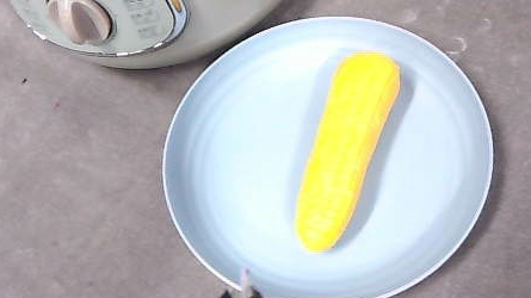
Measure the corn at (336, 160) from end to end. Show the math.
True size ≈ 13.0 cm
Endpoints: (305, 245), (377, 53)
Size in the image = √((377 - 305)² + (245 - 53)²) = 205 px
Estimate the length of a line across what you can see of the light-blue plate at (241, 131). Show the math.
True size ≈ 19.9 cm
Endpoints: (164, 163), (492, 163)
Size in the image = 492 - 164 = 328 px
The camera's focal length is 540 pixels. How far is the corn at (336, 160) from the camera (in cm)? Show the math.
Depth = focal length × true size / size in the image = 540 × 13.0 / 205 = 34.2 cm
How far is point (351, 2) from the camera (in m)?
0.40
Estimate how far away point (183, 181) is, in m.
0.35
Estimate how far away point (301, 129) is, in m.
0.36
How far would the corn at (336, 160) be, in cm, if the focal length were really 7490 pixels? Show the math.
Depth = focal length × true size / size in the image = 7490 × 13.0 / 205 = 475.0 cm
